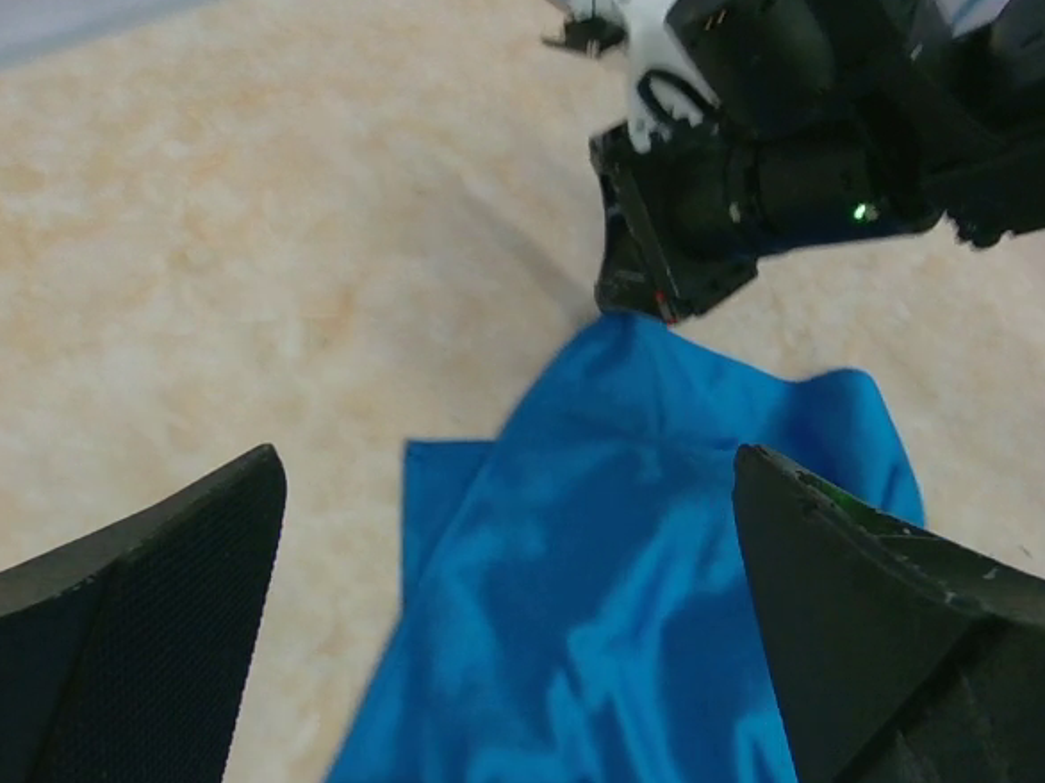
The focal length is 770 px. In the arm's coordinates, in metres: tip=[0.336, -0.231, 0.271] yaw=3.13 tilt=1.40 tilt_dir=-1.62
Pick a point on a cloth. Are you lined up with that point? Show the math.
Cloth: pixel (571, 678)
Where the gripper would land if lowered straight down: (400, 668)
Gap right in the image ≈ 0.084 m
Gap up in the image ≈ -0.002 m
Image right, in the arm's axes = (cos(yaw), sin(yaw)) = (cos(3.13), sin(3.13)) = (-1.000, 0.012)
Image up, in the arm's axes = (-sin(yaw), cos(yaw)) = (-0.012, -1.000)
Move = gap right × image right + gap up × image up = 0.084 × (-1.000, 0.012) + (-0.002) × (-0.012, -1.000) = (-0.084, 0.003) m
New position = tip + move = (0.336, -0.231) + (-0.084, 0.003) = (0.252, -0.228) m
Length of the move = √((-0.084)² + 0.003²) = 0.084 m
Lined up (within 0.02 m)? 0.084 ≥ 0.02, so no
